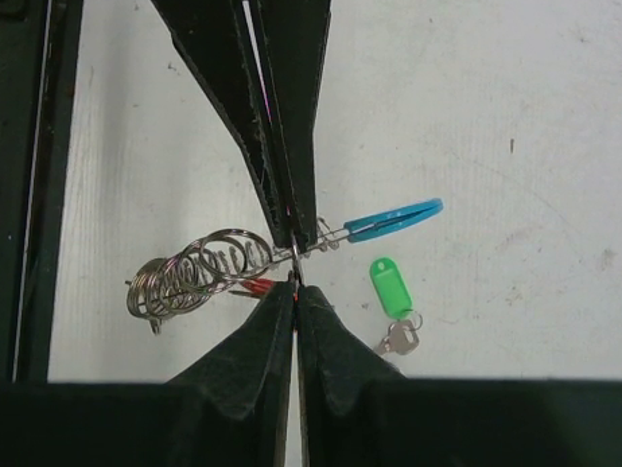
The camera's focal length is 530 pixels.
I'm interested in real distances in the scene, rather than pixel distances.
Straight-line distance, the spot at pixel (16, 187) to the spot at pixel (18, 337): 101 mm.
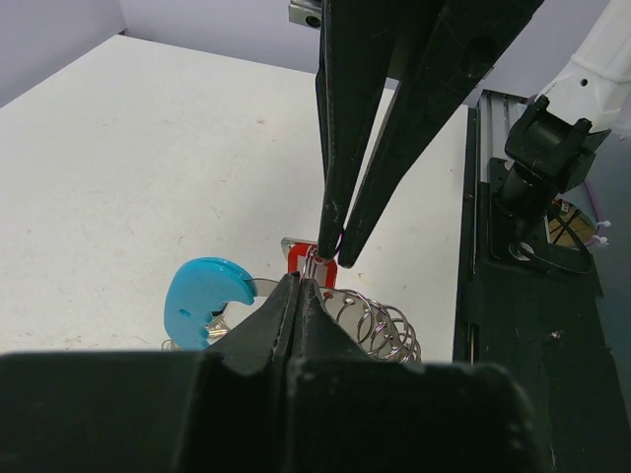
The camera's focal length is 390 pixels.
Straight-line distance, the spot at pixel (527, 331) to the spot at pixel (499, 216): 159 mm.
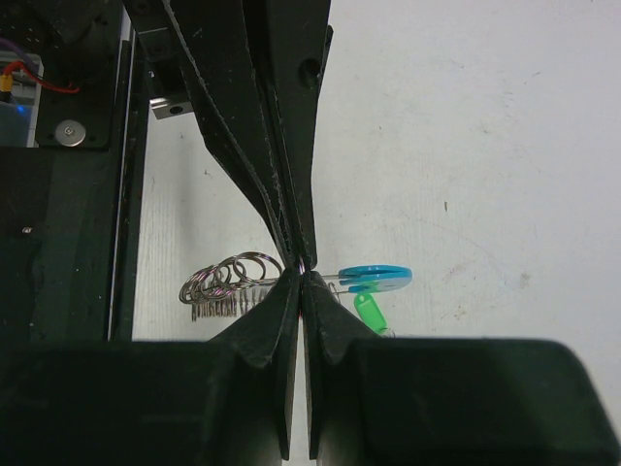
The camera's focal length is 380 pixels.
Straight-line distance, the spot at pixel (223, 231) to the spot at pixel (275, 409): 349 mm.
